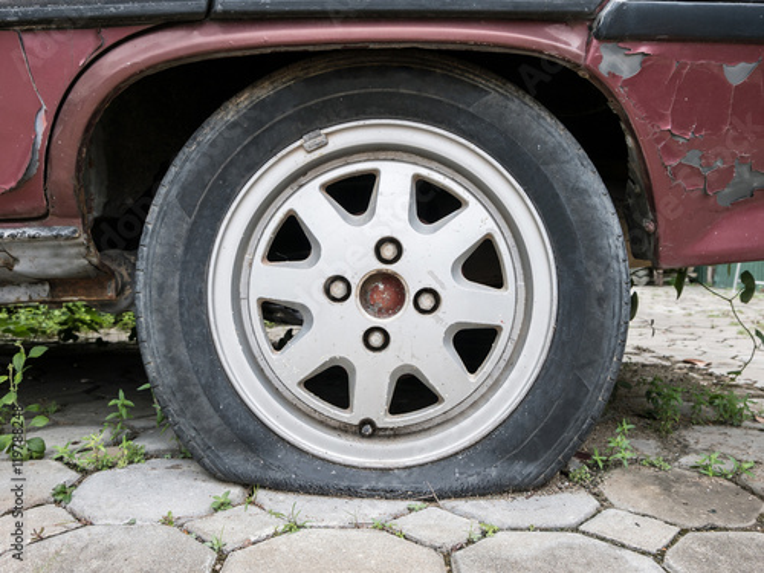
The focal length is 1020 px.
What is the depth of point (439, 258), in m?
1.169
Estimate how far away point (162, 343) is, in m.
1.159
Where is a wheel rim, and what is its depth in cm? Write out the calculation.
Pixel: (382, 292)
Endpoints: (272, 161), (492, 427)
Size in pixels = √((492 - 272)² + (427 - 161)²) = 345 px
Real size ≈ 39.6 cm
Depth = focal length × real size / size in pixels = 1020 × 39.6 / 345 = 117.1 cm
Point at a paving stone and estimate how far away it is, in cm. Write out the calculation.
Pixel: (150, 492)
Endpoints: (72, 500), (243, 488)
Size in pixels = √((243 - 72)² + (500 - 488)²) = 171 px
Real size ≈ 19.3 cm
Depth = focal length × real size / size in pixels = 1020 × 19.3 / 171 = 115.1 cm
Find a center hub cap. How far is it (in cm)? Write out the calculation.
Pixel: (382, 295)
Endpoints: (361, 298), (405, 291)
Size in pixels = √((405 - 361)² + (298 - 291)²) = 45 px
Real size ≈ 5.1 cm
Depth = focal length × real size / size in pixels = 1020 × 5.1 / 45 = 115.6 cm
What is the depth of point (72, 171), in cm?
115.0
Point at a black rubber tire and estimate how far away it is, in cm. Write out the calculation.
Pixel: (448, 112)
Endpoints: (141, 263), (627, 281)
Size in pixels = √((627 - 141)² + (281 - 263)²) = 486 px
Real size ≈ 55.2 cm
Depth = focal length × real size / size in pixels = 1020 × 55.2 / 486 = 115.9 cm
